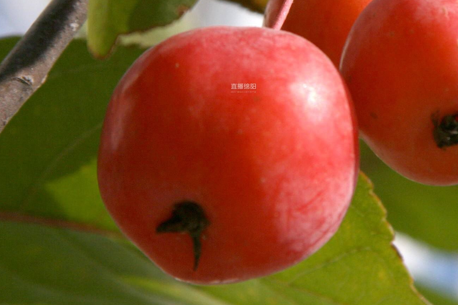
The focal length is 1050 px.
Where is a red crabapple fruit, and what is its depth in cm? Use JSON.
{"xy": [228, 153], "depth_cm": 8.6}
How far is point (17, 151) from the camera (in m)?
0.127
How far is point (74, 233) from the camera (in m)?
0.130
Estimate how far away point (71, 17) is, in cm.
10.6
